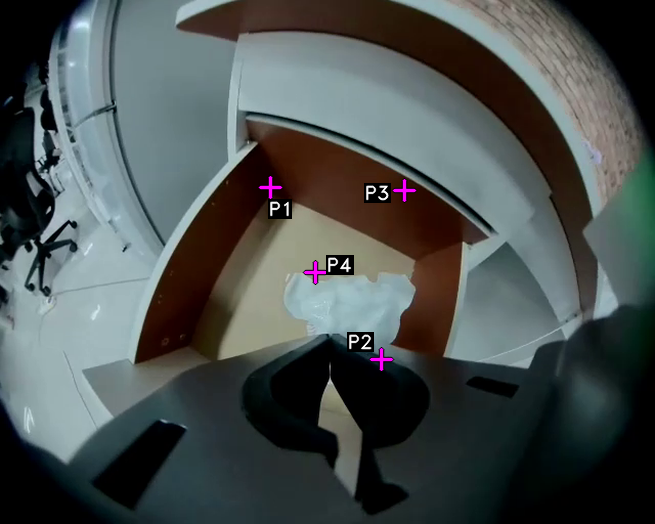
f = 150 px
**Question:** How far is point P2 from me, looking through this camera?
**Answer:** That's 6.8 cm.

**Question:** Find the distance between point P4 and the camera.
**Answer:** 25.3 cm from the camera.

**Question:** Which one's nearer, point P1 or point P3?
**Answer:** That would be point P3.

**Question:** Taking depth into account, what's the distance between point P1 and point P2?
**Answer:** Somewhere around 28.3 cm.

